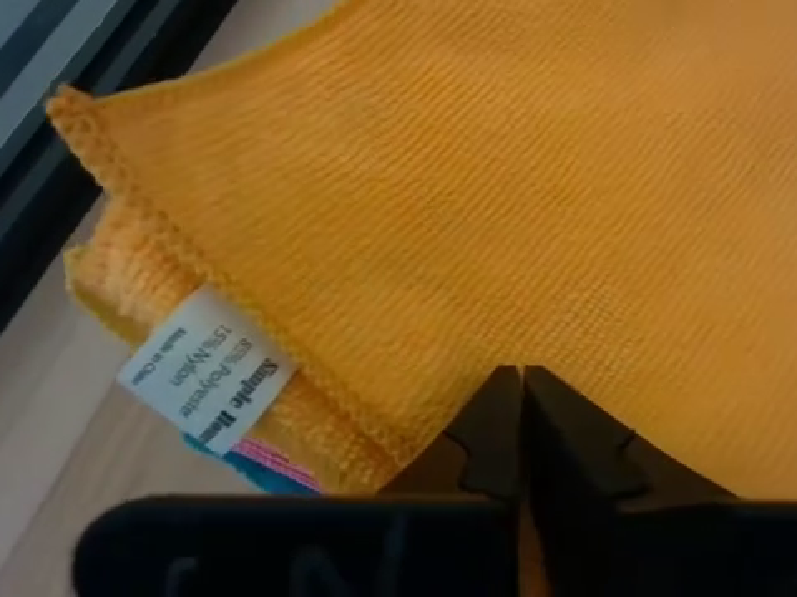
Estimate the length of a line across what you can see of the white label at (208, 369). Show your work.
True size ~ 2.4 cm
Edges: (159, 329), (261, 413)
Size in the image = sqrt((261 - 159)**2 + (413 - 329)**2) = 132 px
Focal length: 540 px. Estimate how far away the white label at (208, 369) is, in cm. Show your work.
Depth = focal length * true size / size in the image = 540 * 2.4 / 132 = 9.8 cm
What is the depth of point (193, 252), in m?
0.10
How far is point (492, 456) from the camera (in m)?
0.07
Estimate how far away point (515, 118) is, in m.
0.14
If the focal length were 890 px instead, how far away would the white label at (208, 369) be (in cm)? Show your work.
Depth = focal length * true size / size in the image = 890 * 2.4 / 132 = 16.2 cm
